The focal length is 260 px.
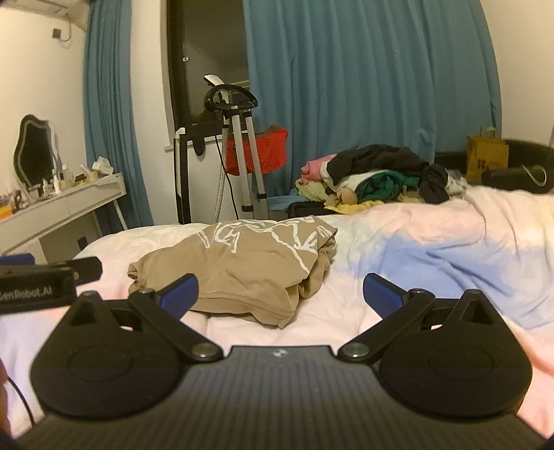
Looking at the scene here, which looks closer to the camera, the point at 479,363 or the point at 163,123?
the point at 479,363

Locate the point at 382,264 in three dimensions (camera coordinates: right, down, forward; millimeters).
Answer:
(155, 74, 371)

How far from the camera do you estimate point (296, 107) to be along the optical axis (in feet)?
4.689

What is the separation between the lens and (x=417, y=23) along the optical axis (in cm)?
113.3

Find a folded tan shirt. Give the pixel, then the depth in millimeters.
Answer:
(242,270), 309 millimeters

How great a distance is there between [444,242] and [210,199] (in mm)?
1549

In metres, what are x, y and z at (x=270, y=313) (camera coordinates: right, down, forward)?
(-0.013, 0.111, 0.279)

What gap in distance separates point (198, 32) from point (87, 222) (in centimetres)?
169.5

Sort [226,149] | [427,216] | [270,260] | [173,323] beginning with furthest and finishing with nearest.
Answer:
[226,149] → [427,216] → [270,260] → [173,323]

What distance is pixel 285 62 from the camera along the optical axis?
1310mm

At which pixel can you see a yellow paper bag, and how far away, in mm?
(487, 163), 1137 mm

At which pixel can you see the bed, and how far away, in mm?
(433, 242), 401 mm

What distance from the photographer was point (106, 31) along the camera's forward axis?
1265 millimetres

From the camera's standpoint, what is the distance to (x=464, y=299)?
0.231 ft

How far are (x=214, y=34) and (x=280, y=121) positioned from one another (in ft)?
3.057

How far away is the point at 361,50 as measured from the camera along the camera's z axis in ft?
4.189

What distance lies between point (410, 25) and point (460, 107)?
0.635 m

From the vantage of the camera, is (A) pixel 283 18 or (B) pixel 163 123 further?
(B) pixel 163 123

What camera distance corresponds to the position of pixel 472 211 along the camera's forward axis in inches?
17.89

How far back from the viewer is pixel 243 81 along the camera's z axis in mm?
1604
